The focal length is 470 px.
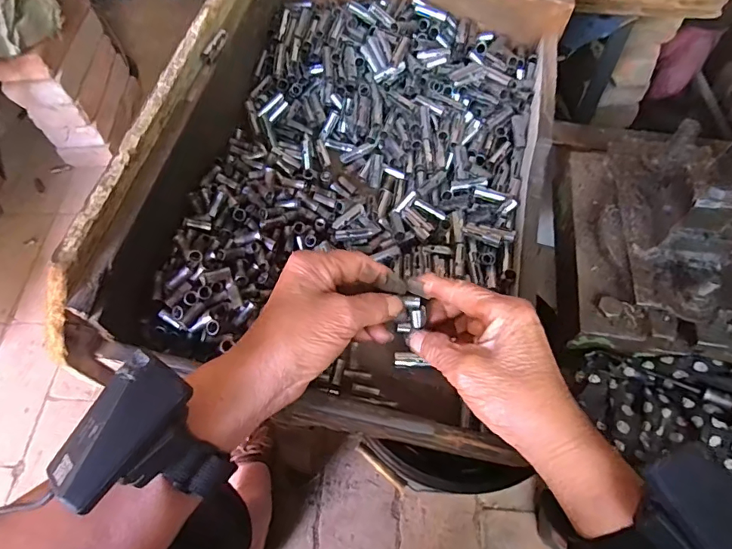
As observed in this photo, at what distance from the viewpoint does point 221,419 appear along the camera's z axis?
257mm

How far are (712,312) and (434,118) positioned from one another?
1.028ft

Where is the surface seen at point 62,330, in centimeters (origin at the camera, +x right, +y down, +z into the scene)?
(-21.0, 3.9, 31.6)

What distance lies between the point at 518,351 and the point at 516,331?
0.012m

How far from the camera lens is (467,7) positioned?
1.757 ft

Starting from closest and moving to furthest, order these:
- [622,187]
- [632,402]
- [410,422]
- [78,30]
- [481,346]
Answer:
1. [481,346]
2. [410,422]
3. [632,402]
4. [622,187]
5. [78,30]

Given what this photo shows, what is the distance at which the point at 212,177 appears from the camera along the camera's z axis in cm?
44.0

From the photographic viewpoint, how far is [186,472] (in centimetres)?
24.4

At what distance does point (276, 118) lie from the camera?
1.699ft

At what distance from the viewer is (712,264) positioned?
1.342 ft

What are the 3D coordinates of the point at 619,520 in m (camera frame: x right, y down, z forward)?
(0.131, 0.127, 0.248)

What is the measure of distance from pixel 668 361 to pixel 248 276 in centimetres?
37.3

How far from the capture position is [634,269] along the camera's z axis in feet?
1.341

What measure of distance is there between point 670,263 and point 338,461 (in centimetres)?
54.2

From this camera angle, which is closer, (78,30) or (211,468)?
(211,468)

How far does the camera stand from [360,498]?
71.7 cm

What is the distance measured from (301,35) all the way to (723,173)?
0.426 meters

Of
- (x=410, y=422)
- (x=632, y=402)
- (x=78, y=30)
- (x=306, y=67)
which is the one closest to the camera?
(x=410, y=422)

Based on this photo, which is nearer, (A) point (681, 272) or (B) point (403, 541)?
(A) point (681, 272)

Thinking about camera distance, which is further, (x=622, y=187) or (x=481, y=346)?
(x=622, y=187)

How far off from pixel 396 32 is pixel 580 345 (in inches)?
14.75

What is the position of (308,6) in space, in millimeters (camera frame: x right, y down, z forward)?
(-70, -325, 559)

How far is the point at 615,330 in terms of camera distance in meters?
0.405
